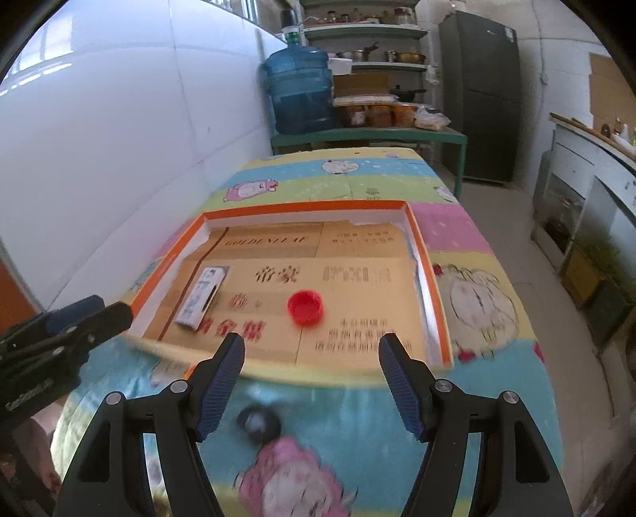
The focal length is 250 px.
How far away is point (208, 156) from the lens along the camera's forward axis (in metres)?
0.497

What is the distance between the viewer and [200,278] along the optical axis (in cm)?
25.1

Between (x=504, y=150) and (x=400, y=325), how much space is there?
2155 mm

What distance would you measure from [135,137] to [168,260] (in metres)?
0.236

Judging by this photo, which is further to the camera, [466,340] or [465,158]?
[465,158]

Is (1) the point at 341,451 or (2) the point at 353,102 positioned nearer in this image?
(1) the point at 341,451

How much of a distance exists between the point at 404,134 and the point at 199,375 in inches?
39.31

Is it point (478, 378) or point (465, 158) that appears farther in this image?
point (465, 158)

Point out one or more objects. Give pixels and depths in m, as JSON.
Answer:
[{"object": "red cap", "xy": [305, 306], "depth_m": 0.218}]

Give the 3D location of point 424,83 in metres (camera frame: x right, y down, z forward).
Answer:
(0.915, -1.558, 1.427)

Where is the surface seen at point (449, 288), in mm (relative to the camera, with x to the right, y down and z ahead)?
(136, 17, 219)

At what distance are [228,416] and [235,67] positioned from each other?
0.868 m

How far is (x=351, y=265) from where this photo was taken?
0.253 m

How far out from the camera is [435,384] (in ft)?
0.239

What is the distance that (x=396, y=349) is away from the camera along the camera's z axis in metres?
0.097

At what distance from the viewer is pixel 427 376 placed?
0.257ft

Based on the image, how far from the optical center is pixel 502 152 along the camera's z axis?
1.381 meters

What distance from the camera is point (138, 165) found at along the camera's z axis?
30.1cm
